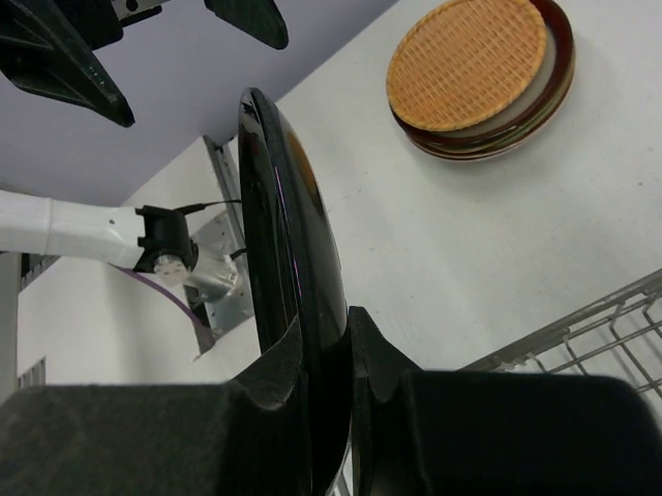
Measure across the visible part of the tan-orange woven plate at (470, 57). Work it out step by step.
True size ~ 17.1 cm
Opposite edges: (389, 66), (539, 66)
Apparent size = 539 - 389 = 150 px
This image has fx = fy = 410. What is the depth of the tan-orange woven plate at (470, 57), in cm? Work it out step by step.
Depth = focal length * true size / apparent size = 410 * 17.1 / 150 = 46.7 cm
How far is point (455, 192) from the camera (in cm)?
49.5
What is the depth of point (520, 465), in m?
0.030
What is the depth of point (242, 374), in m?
0.085
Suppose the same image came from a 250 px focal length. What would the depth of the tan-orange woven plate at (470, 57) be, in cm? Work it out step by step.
Depth = focal length * true size / apparent size = 250 * 17.1 / 150 = 28.5 cm
